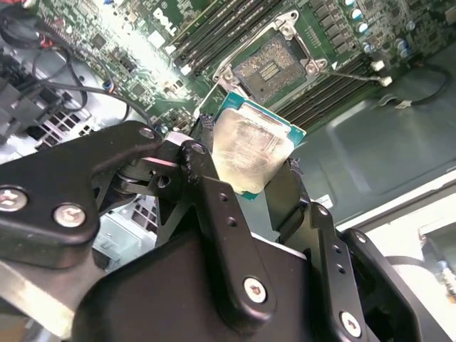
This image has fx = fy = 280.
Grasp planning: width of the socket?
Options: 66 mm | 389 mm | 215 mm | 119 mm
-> 66 mm
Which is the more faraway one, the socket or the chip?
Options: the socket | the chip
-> the socket
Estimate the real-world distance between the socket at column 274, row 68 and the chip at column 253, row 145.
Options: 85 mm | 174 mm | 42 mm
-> 174 mm
